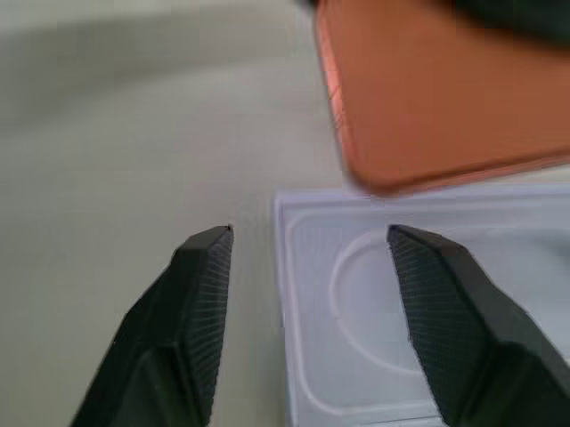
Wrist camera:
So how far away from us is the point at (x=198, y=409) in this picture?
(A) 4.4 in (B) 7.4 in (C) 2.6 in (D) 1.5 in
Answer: C
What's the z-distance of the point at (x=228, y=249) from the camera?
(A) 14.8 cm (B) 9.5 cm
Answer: B
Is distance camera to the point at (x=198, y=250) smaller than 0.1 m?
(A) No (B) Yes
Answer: B
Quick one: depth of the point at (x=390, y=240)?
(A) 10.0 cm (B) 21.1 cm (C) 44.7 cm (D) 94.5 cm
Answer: A
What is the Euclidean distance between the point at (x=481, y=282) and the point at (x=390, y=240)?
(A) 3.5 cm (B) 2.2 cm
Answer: A
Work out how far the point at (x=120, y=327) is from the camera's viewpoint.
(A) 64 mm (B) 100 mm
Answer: A
